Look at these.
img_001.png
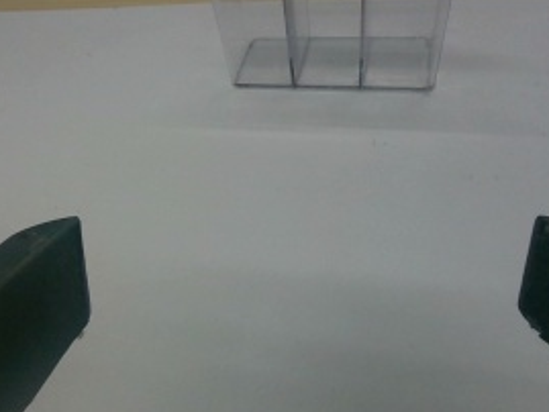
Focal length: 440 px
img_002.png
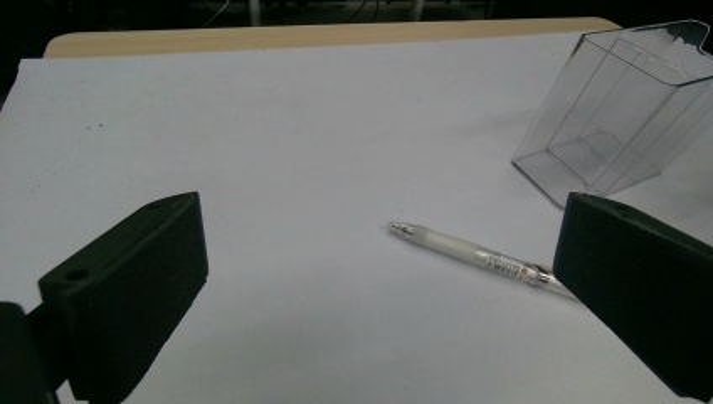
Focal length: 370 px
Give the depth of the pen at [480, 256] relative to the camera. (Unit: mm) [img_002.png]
214mm
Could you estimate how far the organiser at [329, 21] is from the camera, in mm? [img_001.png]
241mm
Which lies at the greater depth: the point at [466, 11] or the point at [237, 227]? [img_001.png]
the point at [466, 11]
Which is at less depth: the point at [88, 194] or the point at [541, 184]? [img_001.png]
the point at [541, 184]
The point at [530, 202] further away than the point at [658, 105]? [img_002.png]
yes
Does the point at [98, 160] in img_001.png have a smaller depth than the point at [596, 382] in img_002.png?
no
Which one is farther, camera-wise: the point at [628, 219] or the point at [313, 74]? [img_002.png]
the point at [313, 74]
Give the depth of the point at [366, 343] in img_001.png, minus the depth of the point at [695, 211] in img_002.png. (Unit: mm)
-103mm
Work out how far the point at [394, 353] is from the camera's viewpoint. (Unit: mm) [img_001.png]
170mm
